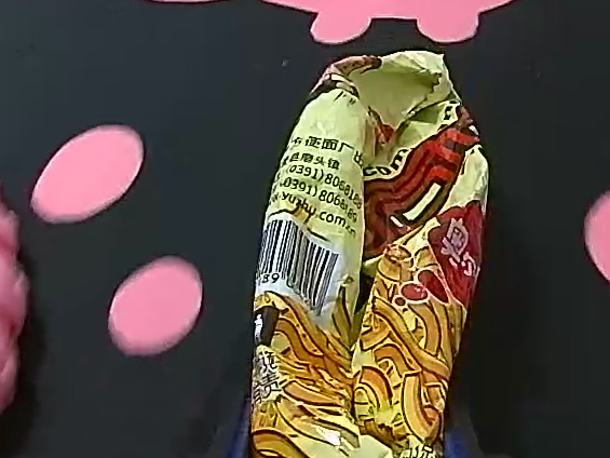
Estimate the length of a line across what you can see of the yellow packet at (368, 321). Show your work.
Real size ≈ 3.8 cm
Edges: (254, 304), (460, 336)
Size in the image = sqrt((460 - 254)^2 + (336 - 304)^2) = 208 px
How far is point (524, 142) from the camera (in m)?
0.200
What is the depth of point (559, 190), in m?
0.185
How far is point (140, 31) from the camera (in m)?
0.278
